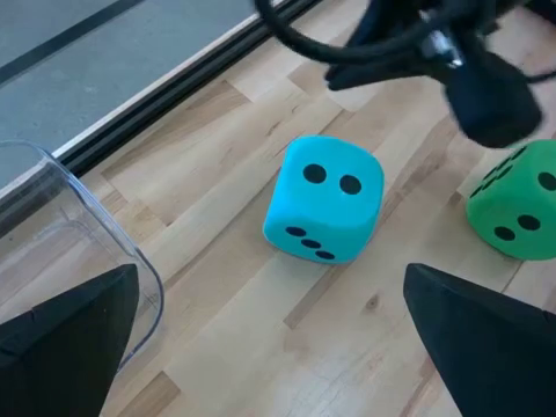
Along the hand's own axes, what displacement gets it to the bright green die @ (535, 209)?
right: 229 millimetres, down: 45 millimetres, forward: 187 millimetres
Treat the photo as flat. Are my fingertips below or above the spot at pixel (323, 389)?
above
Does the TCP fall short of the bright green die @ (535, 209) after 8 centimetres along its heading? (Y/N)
Y
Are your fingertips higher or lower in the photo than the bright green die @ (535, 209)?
lower
